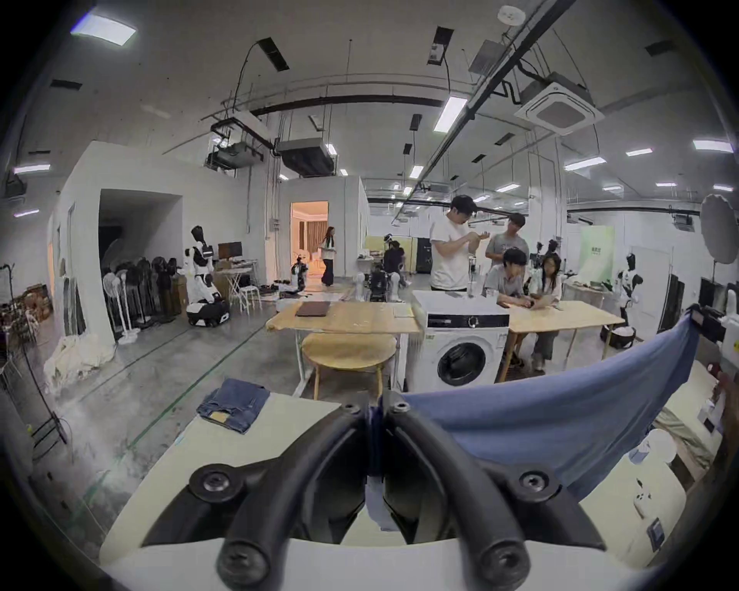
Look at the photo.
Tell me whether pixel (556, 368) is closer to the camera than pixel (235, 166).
yes
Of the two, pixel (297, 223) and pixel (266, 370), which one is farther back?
Pixel (297, 223).
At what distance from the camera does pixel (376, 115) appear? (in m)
Depth: 4.98 m.
